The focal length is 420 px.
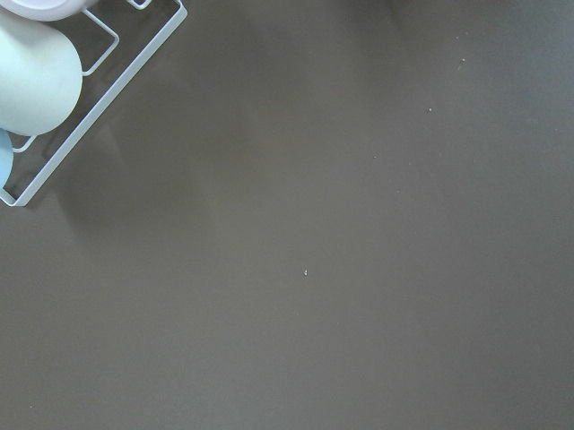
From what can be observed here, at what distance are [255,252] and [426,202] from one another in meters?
0.153

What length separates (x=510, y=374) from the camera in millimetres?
355

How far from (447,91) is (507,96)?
50 millimetres

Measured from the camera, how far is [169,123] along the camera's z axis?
14.41 inches

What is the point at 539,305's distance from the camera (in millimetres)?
352

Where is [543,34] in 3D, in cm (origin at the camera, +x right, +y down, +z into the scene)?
(21.3, -15.2, 34.4)

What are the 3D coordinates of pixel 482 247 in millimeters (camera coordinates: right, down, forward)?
(165, 26, 353)

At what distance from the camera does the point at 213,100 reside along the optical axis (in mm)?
363

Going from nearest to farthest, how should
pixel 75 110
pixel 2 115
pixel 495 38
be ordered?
pixel 2 115 → pixel 495 38 → pixel 75 110

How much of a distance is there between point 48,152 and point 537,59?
0.429 metres

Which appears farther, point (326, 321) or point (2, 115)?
point (326, 321)

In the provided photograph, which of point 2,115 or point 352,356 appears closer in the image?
point 2,115

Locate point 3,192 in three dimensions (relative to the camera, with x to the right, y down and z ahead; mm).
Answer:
(-252, -23, 369)

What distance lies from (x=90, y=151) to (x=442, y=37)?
1.050 ft

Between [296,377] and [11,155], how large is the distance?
0.934 ft

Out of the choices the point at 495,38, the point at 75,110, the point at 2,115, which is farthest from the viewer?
the point at 75,110

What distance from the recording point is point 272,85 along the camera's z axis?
35.9 cm

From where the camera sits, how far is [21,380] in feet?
1.253

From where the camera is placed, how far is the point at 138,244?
1.218 feet

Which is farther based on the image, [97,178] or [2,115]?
[97,178]

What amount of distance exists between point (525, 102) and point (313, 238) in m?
0.210

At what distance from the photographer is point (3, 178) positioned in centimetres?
29.3

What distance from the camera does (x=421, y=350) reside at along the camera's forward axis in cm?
35.9
